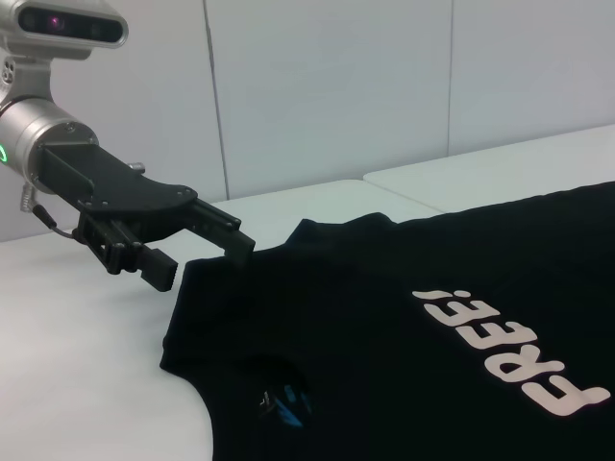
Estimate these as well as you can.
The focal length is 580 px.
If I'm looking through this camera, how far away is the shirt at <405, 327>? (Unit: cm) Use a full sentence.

From the viewpoint of this photo, the shirt at <405, 327> is 44 centimeters away.

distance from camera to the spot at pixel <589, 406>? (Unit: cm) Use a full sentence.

The camera's distance to the spot at pixel <589, 406> comes out to 34 centimeters.

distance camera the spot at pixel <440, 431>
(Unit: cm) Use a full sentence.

From the lens, the spot at pixel <440, 431> is about 33 centimeters away.

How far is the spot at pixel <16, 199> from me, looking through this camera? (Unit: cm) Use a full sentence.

From the look of it, the spot at pixel <16, 199> is 70 centimeters from the camera.

